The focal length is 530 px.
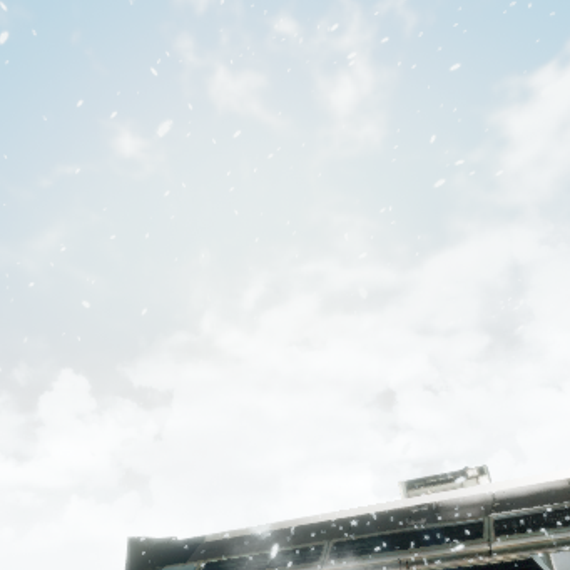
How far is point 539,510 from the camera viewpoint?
1072 centimetres

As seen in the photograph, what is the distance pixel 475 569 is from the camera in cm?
1560

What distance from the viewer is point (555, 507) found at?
1013 centimetres

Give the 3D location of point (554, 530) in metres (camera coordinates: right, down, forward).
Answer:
(4.94, 4.61, 9.61)

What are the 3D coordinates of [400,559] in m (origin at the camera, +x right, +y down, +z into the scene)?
(2.34, 5.67, 10.54)

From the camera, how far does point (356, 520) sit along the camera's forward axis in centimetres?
1342

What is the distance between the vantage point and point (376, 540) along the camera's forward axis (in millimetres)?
15461

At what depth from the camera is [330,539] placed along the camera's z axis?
13032mm

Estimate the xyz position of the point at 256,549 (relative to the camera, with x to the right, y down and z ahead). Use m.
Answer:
(-0.77, 7.24, 13.94)

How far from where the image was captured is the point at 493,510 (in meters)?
11.7

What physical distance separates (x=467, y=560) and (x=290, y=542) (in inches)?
209

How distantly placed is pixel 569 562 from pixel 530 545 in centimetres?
126

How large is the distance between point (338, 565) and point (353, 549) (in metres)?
5.26

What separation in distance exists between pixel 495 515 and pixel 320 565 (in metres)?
3.87

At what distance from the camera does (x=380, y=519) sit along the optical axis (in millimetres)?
13070

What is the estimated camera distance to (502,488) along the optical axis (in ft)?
41.0
